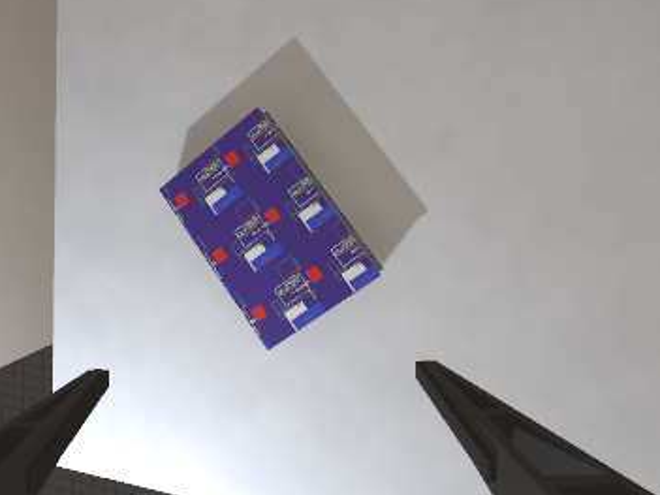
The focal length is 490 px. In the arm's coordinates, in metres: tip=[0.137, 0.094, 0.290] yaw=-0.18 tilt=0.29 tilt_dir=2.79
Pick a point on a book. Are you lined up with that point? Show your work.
Book: pixel (269, 228)
Spot straight below the gripper: (368, 234)
Gap right in the image ≈ -0.080 m
Gap up in the image ≈ 0.009 m
Image right, in the arm's axes = (cos(yaw), sin(yaw)) = (cos(-0.18), sin(-0.18)) = (0.984, -0.179)
Image up, in the arm's axes = (-sin(yaw), cos(yaw)) = (0.179, 0.984)
Move = gap right × image right + gap up × image up = -0.080 × (0.984, -0.179) + 0.009 × (0.179, 0.984) = (-0.077, 0.023) m
Goal = tip + move = (0.137, 0.094) + (-0.077, 0.023) = (0.060, 0.117) m
Distance to move = √((-0.077)² + 0.023²) = 0.080 m
Lined up (within 0.02 m)? 0.080 ≥ 0.02, so no
